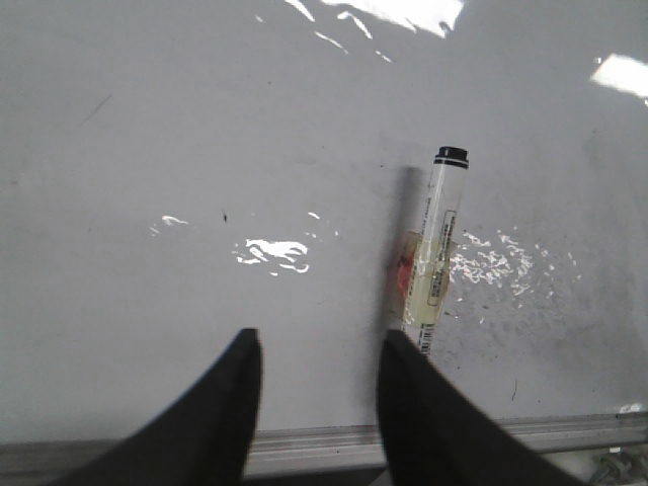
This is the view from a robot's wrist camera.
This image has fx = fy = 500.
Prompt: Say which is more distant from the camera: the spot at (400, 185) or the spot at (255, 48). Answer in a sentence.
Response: The spot at (400, 185) is the farther one.

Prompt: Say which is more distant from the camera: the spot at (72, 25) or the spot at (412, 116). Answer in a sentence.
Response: The spot at (412, 116) is the farther one.

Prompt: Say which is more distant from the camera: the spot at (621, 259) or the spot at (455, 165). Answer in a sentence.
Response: The spot at (621, 259) is the farther one.

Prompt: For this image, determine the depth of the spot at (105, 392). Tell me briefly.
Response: 201 millimeters, roughly.

